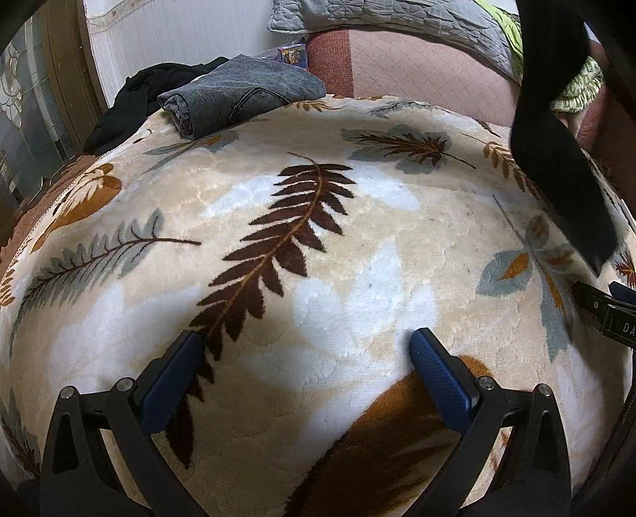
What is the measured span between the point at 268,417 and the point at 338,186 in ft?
0.532

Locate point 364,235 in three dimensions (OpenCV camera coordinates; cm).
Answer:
(3.7, -1.5, 15.0)

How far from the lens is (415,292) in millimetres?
123

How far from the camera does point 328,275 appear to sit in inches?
5.21

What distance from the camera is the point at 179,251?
0.472 feet

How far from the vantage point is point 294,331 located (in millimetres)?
112

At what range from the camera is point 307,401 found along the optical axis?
0.296ft

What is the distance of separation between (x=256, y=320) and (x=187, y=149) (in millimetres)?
246

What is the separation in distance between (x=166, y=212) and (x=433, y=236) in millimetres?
193

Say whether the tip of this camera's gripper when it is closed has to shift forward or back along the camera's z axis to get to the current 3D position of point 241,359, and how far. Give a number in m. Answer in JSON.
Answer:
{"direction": "back", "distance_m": 0.028}

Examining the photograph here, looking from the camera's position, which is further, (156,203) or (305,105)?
(305,105)

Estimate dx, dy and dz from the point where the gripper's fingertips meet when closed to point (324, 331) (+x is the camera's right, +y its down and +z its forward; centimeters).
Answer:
(0.9, -0.1, -1.9)

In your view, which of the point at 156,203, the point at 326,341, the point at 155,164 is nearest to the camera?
the point at 326,341

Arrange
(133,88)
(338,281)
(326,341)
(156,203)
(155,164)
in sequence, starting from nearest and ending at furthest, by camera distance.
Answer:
(326,341) → (338,281) → (156,203) → (155,164) → (133,88)

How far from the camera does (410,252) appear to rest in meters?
0.140

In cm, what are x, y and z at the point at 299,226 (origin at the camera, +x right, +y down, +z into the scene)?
(-0.4, -2.2, 15.8)

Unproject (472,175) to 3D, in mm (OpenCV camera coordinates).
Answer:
(173, -86, 198)

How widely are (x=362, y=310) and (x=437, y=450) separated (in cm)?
7.9

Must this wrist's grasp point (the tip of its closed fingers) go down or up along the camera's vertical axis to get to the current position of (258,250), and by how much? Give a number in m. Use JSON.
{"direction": "up", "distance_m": 0.040}

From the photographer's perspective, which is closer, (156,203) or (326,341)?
(326,341)

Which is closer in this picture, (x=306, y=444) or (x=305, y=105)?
(x=306, y=444)

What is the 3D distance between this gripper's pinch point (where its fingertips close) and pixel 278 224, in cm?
6.6

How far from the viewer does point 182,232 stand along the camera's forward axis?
0.154 metres

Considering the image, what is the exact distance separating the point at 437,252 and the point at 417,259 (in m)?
0.018

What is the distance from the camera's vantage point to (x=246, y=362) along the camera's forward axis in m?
0.102

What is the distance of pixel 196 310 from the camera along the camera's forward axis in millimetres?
119

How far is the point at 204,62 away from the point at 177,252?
0.870m
